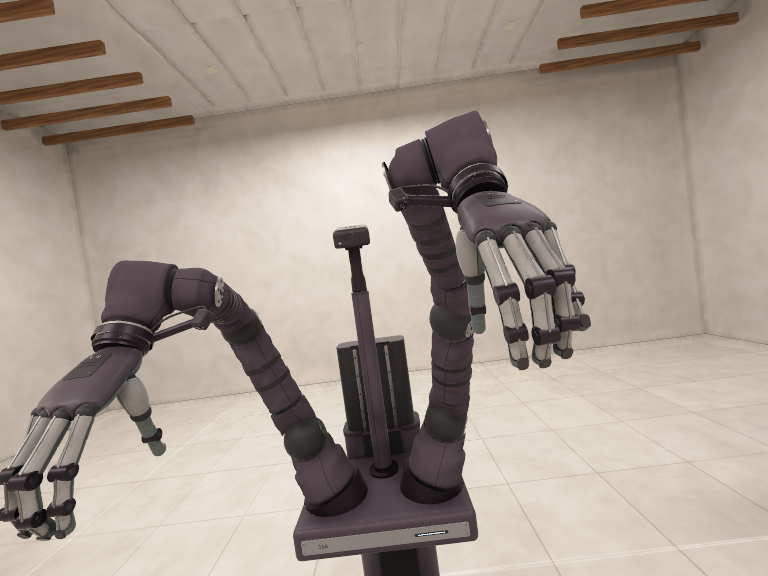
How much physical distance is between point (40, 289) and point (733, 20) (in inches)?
366.04

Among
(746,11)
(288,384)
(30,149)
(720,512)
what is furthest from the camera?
(30,149)

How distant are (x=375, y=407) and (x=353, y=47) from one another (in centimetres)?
425.5

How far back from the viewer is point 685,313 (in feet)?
15.86

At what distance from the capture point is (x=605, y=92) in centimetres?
474.1

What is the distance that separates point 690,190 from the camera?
4.77 meters

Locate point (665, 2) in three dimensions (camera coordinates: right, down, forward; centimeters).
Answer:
(296.7, -300.9, 339.2)

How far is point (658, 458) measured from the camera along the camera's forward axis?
2216 millimetres

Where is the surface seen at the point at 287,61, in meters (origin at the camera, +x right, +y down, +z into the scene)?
(-1.175, -2.759, 3.920)

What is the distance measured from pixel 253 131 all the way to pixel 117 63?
5.288ft

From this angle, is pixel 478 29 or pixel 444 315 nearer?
pixel 444 315

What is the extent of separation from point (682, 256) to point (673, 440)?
370.3 centimetres

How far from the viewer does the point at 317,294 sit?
4.91m

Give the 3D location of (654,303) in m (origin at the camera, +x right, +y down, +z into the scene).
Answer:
(4.064, 0.233, 4.835)

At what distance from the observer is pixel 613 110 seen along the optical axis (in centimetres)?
474.8

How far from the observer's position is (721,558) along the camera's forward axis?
1.48 meters

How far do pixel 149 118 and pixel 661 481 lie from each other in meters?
6.89

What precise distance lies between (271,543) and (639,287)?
18.300 ft

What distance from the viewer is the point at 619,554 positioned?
5.130ft

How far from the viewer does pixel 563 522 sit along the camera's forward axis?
1.79 m

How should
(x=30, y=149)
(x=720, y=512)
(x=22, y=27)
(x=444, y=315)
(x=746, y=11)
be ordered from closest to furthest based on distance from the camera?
(x=444, y=315) → (x=720, y=512) → (x=22, y=27) → (x=746, y=11) → (x=30, y=149)

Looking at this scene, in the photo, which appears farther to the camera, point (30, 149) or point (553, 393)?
point (30, 149)

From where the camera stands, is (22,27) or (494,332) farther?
(494,332)
